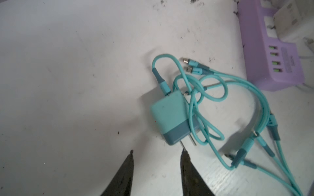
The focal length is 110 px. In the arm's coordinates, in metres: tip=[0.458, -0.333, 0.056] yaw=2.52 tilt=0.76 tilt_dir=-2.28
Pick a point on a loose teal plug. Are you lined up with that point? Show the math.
Loose teal plug: pixel (170, 117)
Going straight down, the gripper lands at: (152, 151)
Error right in the picture ≈ 0.017 m
Error up in the picture ≈ 0.034 m
Picture right, in the arm's axes = (cos(yaw), sin(yaw)) = (cos(2.52), sin(2.52)) = (-0.813, 0.582)
Picture up, in the arm's axes = (-sin(yaw), cos(yaw)) = (-0.582, -0.813)
Move = error right × picture right + error up × picture up = 0.017 × (-0.813, 0.582) + 0.034 × (-0.582, -0.813) = (-0.034, -0.018) m
New position = tip + move = (0.458, -0.333) + (-0.034, -0.018) = (0.424, -0.351) m
Distance to move = √((-0.034)² + (-0.018)²) = 0.038 m
Lined up (within 0.02 m)? 0.038 ≥ 0.02, so no
